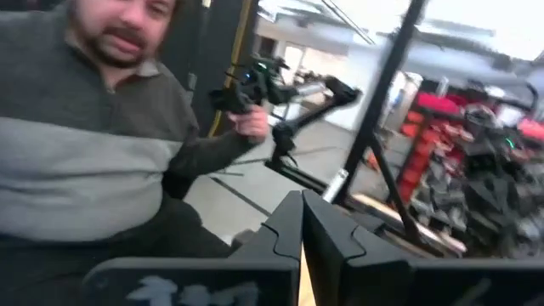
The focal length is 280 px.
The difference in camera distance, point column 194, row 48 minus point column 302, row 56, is -271 cm.
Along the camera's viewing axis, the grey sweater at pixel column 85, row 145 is 54 cm out.
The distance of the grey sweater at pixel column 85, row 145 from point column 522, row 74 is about 456 cm.
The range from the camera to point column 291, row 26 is 475 cm.
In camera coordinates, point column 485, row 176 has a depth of 48 cm.
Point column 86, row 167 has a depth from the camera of 54 cm.
